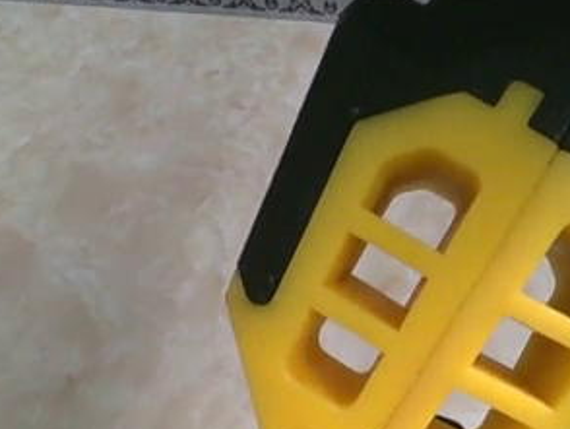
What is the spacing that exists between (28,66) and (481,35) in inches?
26.47

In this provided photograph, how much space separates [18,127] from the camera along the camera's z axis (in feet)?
2.110

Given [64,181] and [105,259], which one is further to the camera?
[64,181]

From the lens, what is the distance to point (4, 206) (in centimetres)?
58.4

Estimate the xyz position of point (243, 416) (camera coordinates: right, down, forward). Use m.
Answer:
(-0.025, 0.121, 0.451)

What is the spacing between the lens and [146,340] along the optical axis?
1.616ft

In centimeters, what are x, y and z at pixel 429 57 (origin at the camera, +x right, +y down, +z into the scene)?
(1.5, -1.6, 8.2)

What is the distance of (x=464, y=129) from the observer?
0.082 metres

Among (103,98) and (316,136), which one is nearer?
(316,136)

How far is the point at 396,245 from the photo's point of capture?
0.087 metres

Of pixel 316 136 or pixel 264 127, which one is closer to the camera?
pixel 316 136

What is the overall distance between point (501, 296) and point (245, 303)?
0.031 m

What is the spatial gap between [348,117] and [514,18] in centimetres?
2.0

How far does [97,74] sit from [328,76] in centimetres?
62.6

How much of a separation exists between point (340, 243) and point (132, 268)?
0.460 meters

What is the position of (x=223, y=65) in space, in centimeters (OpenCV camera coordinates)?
(-5.3, -12.7, 67.2)

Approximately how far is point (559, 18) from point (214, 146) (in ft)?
1.757

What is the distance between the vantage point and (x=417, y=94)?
0.083 metres

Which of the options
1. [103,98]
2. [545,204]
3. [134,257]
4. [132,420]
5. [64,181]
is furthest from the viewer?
[103,98]

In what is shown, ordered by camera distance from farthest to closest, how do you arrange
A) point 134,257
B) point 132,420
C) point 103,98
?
point 103,98, point 134,257, point 132,420

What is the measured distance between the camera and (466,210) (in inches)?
3.38

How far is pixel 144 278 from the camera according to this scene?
1.726 ft

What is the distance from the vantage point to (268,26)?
702 mm
